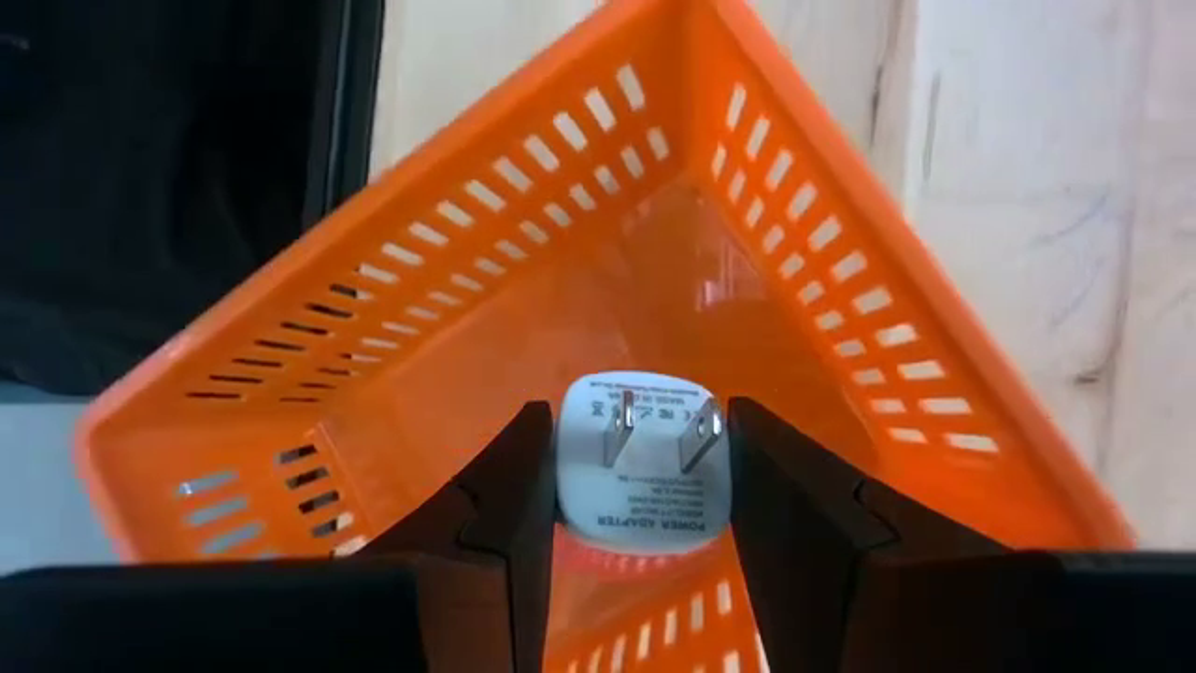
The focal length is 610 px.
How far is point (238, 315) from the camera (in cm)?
11.5
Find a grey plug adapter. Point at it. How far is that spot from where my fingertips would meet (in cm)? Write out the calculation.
Where the fingertips would meet: pixel (653, 435), depth ≈ 10.9 cm
Grey plug adapter: pixel (641, 423), depth ≈ 10.2 cm
Ahead = object depth - fingertip depth = 10.2 - 10.9 = -0.7 cm
Right of the fingertips ≈ -0.3 cm
Down from the fingertips ≈ -0.3 cm
Distance = √(ahead² + right² + down²) = √((-0.7)² + (-0.3)² + (-0.3)²) = 0.8 cm
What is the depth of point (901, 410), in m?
0.12
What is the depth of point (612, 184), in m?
0.14
